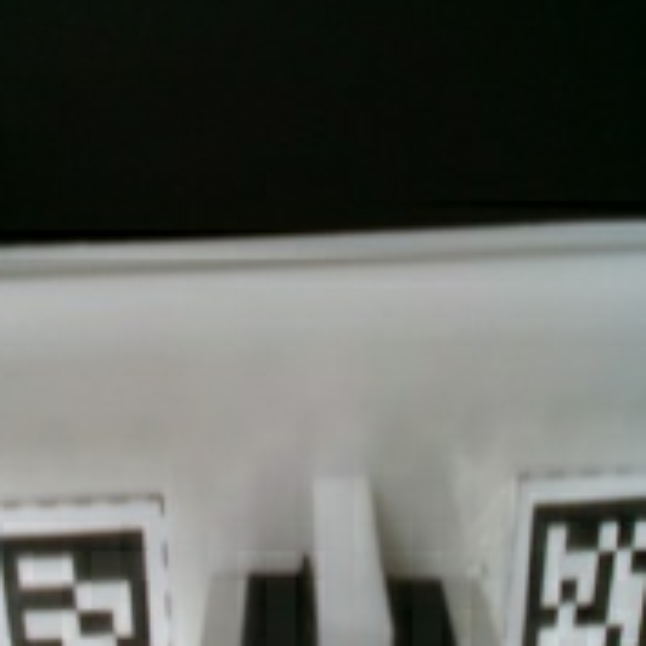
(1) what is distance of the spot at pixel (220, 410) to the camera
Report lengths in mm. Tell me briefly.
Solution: 105 mm.
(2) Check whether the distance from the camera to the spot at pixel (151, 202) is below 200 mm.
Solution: yep
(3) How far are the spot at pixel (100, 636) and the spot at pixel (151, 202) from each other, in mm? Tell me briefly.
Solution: Somewhere around 49 mm.
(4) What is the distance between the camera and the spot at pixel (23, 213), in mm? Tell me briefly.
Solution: Depth: 101 mm.
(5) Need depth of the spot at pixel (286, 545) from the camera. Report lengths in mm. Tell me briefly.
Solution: Somewhere near 110 mm.
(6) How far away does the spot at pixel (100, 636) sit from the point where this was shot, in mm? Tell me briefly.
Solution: Depth: 111 mm.
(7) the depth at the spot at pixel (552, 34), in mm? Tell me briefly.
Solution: It's about 102 mm away.
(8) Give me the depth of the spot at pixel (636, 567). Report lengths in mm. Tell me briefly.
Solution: The spot at pixel (636, 567) sits about 115 mm away.
